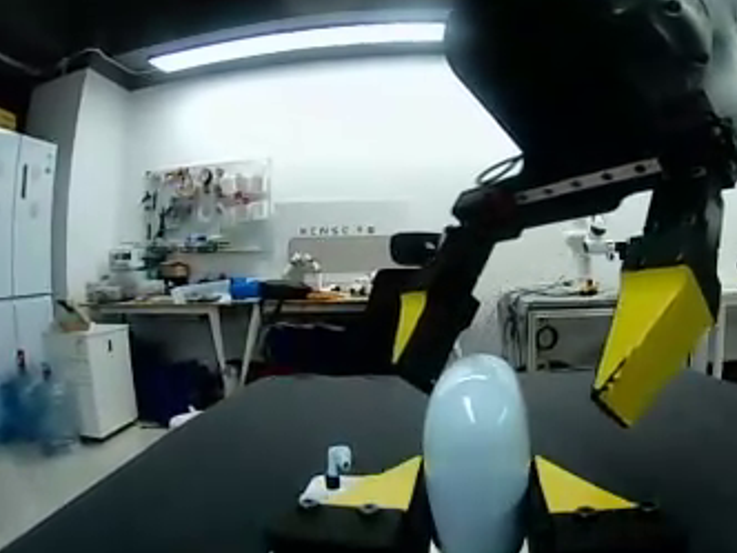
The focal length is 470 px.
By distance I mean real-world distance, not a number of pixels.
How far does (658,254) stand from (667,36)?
0.151 metres

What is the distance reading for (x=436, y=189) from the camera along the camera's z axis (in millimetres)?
3070

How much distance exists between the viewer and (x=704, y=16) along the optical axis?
0.181 m

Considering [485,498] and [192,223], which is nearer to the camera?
[485,498]

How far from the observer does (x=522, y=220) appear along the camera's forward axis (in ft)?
0.679

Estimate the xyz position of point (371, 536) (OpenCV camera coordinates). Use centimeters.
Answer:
(-0.2, 4.7, 7.6)

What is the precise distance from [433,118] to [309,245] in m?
1.211

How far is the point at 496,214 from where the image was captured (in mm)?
205

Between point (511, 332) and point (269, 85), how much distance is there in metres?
2.501

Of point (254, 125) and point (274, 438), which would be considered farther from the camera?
point (254, 125)

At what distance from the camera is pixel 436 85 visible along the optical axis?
3.113 meters

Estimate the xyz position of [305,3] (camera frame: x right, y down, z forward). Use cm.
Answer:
(-54.2, -186.2, 284.9)

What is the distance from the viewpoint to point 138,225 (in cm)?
347.1

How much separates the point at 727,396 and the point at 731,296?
8.230ft

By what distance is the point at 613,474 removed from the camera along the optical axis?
31.0 centimetres

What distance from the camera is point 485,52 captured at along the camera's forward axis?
0.164 meters

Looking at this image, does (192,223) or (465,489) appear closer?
(465,489)

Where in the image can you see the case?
(476, 456)
